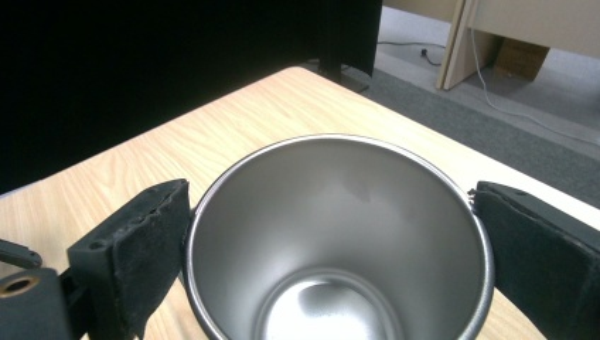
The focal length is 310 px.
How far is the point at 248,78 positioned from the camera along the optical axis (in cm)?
103.3

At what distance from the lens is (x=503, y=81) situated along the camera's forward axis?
1.638m

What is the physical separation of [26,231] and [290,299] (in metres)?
0.373

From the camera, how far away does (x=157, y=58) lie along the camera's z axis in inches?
30.43

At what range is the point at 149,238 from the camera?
6.9 centimetres

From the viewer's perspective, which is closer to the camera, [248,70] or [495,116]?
[248,70]

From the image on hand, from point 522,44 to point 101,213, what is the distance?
1918 mm

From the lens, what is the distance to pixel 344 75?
181.9 cm

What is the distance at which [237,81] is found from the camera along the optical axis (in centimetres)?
100.1

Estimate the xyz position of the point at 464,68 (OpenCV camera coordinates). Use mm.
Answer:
(861, -526, 1592)

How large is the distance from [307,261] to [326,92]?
0.401m

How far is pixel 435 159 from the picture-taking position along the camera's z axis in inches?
14.44

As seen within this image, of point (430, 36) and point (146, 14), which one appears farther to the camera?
point (430, 36)

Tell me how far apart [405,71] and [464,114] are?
482 millimetres

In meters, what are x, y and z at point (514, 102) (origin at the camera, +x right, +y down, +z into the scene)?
(1.054, -0.329, 1.497)

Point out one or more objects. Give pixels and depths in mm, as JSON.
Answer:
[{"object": "cup", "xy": [340, 234], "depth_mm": 127}, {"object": "table", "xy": [234, 128], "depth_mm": 444}]

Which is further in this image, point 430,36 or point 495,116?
point 430,36

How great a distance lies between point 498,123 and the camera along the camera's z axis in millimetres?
1394
